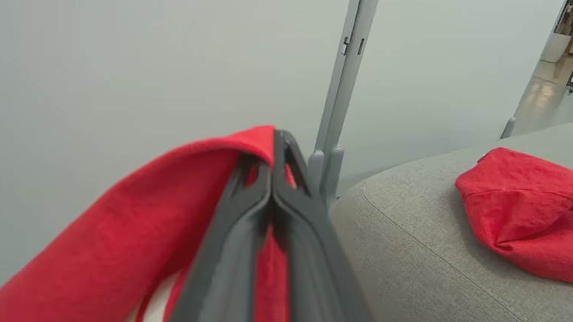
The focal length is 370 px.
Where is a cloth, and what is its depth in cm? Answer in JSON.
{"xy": [530, 199], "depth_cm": 39.8}
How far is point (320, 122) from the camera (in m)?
0.812
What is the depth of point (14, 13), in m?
0.418
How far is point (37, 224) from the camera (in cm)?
54.4
